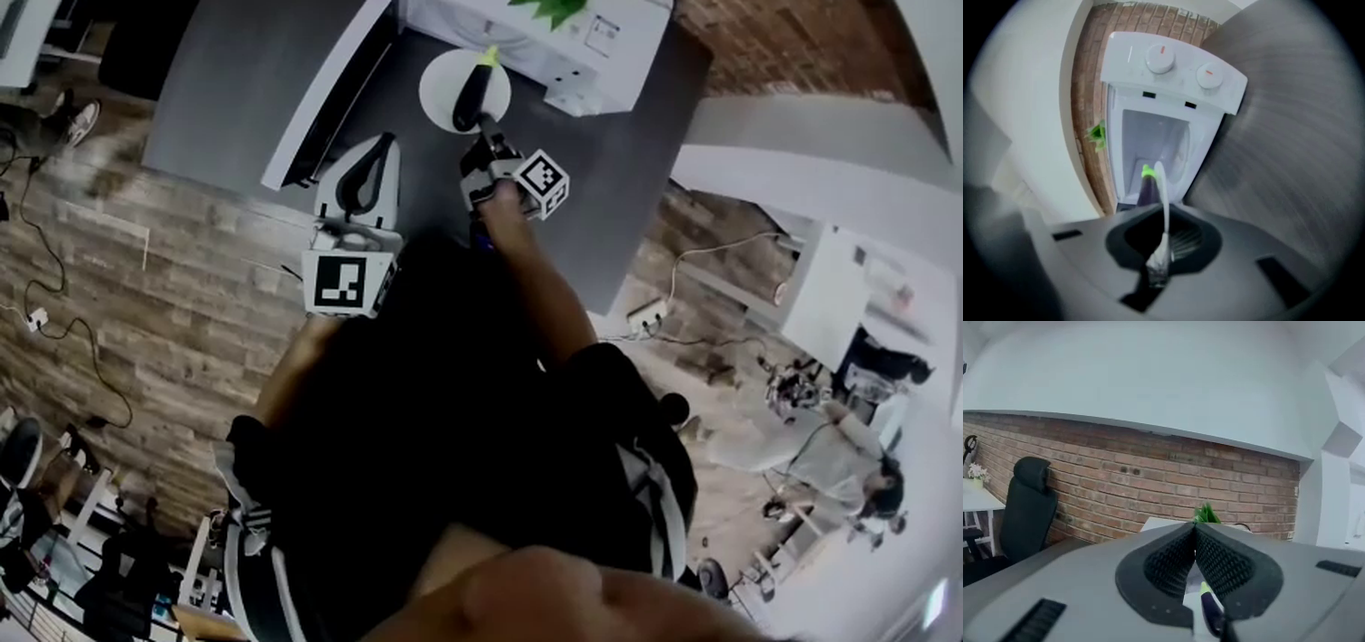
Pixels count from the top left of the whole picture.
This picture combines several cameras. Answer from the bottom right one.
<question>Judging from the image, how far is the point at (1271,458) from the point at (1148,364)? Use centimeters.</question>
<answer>They're about 94.7cm apart.</answer>
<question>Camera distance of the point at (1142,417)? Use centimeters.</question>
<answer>Looks like 59.6cm.</answer>
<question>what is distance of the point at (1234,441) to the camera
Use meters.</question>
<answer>0.581m or so.</answer>
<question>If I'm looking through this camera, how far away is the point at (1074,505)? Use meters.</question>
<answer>That's 0.762m.</answer>
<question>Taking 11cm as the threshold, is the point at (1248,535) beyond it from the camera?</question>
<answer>No</answer>
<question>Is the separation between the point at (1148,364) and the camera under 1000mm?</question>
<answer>Yes</answer>
